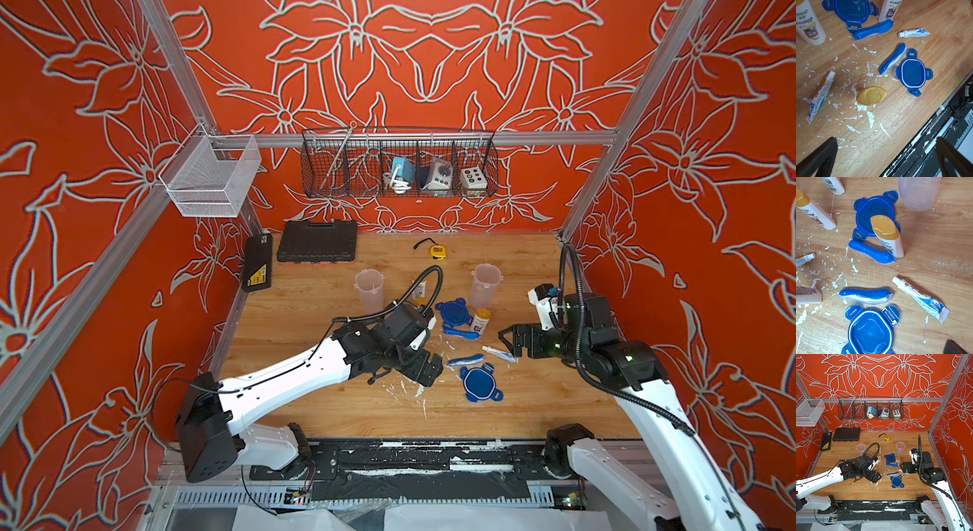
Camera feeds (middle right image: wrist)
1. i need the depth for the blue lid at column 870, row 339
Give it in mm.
295
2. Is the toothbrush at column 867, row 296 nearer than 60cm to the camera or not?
Yes
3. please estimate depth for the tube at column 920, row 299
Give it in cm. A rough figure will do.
27
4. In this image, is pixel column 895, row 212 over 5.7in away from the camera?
Yes
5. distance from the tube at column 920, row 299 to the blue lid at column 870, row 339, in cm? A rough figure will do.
12
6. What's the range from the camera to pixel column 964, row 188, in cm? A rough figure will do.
31
